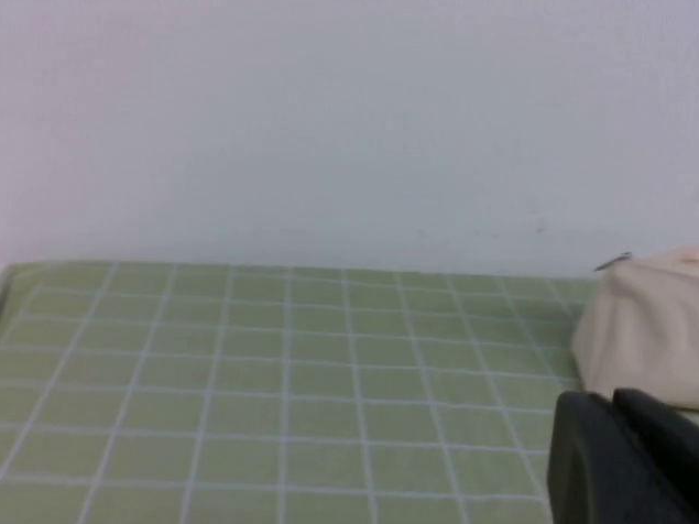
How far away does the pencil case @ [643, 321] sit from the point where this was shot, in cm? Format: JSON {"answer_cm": 43.5}
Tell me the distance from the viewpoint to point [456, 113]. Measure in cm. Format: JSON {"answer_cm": 57.0}
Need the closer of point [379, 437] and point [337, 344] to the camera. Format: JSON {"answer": "point [379, 437]"}
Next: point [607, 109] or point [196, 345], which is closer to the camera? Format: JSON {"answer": "point [196, 345]"}
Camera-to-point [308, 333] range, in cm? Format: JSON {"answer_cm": 51.1}
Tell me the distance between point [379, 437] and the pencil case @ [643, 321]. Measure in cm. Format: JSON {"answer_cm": 18.7}
